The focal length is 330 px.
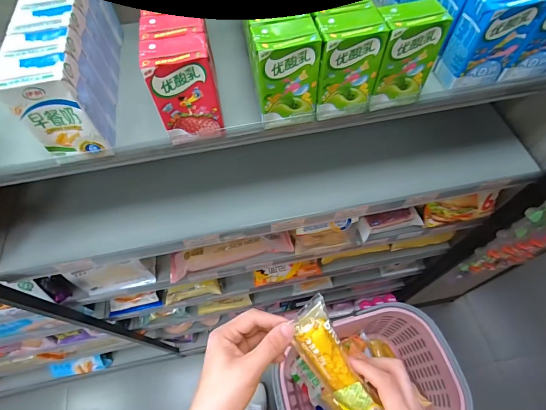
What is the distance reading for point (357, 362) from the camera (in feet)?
1.212

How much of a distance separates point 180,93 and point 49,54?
12.6cm

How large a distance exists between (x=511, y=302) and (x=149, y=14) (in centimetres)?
192.3

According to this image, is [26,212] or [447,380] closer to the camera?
[26,212]

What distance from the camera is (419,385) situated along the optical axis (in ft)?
2.990

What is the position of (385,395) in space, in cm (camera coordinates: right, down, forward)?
(11.9, 20.2, 34.8)

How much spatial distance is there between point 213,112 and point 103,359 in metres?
1.353

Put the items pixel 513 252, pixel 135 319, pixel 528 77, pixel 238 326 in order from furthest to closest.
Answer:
pixel 135 319 > pixel 513 252 > pixel 528 77 > pixel 238 326

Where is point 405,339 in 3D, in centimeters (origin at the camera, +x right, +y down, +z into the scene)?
(38.3, 38.9, 95.2)

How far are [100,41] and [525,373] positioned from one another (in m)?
2.037

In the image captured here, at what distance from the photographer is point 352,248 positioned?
69.4 cm

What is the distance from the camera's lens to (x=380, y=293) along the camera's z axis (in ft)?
4.249

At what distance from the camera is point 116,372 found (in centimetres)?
151.8

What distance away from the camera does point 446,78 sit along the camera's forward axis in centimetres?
41.6

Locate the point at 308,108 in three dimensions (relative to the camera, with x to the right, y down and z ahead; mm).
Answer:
(41, -113, 385)

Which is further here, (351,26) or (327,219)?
(327,219)

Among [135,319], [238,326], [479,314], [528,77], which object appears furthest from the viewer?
[479,314]

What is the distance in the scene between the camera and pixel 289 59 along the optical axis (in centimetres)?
33.0

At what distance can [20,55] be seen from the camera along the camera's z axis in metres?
0.318

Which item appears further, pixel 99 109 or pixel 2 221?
pixel 2 221

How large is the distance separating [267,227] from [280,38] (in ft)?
0.955

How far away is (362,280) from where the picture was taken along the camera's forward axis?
105.8cm

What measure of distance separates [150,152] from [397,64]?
11.85 inches
